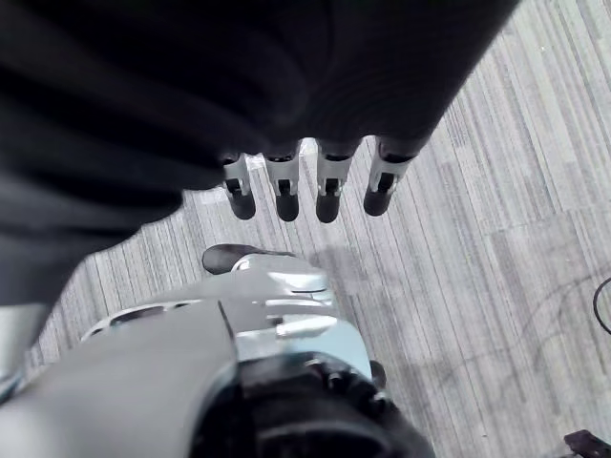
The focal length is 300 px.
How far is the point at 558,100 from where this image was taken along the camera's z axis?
1.835 ft

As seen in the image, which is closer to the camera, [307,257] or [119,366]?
[119,366]

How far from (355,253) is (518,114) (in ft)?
1.30

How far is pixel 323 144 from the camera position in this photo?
0.10 meters

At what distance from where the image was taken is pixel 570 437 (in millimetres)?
568

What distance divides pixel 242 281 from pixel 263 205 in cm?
39.1

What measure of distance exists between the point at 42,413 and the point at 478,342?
66.3 cm

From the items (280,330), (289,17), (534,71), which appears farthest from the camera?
(534,71)

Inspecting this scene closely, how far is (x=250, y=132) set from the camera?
7.1cm

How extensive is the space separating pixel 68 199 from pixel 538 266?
2.355ft

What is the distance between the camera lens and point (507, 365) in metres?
0.57

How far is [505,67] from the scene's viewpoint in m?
0.56

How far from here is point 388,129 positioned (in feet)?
0.29

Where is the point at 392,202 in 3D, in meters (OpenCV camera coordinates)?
(0.189, -0.076, 0.559)

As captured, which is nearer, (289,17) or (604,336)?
(289,17)

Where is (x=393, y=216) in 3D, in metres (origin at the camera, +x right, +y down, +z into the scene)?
(0.191, -0.052, 0.560)

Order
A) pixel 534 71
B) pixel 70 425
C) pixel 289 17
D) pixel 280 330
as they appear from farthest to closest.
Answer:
pixel 534 71, pixel 280 330, pixel 70 425, pixel 289 17

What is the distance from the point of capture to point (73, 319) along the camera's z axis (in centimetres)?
59.6

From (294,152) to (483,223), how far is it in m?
0.56

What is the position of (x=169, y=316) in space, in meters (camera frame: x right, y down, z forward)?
(-0.051, 0.030, 0.126)

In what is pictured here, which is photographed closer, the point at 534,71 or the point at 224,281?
the point at 224,281

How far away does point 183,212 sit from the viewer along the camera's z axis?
0.58m

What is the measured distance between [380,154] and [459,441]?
69.2cm
